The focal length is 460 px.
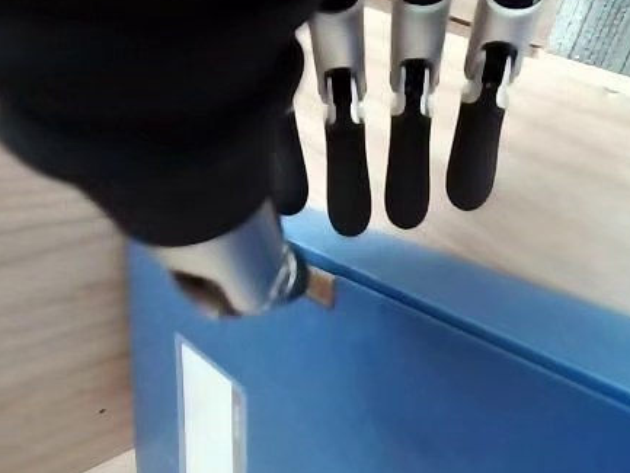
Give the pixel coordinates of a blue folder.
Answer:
(493, 432)

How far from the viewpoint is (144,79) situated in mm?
55

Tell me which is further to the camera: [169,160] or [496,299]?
[496,299]

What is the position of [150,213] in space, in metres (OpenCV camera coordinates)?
(-0.026, -0.004, 0.073)

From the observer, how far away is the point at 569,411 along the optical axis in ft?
0.375

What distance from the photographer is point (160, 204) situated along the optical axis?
0.233ft

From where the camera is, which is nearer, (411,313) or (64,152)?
(64,152)

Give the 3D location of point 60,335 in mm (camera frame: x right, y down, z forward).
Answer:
(-159, 62, 294)

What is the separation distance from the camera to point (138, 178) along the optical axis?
2.61 inches

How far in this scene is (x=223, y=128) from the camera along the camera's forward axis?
64 mm

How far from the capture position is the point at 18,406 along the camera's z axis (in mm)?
296

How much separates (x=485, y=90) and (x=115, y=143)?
95 mm

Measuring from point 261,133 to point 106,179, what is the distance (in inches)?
0.90

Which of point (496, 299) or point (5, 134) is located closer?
point (5, 134)

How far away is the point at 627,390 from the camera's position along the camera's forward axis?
108 mm

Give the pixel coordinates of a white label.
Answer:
[207,432]

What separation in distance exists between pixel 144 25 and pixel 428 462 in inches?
5.67

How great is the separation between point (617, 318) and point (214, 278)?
0.419 ft

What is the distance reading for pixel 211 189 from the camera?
71 mm
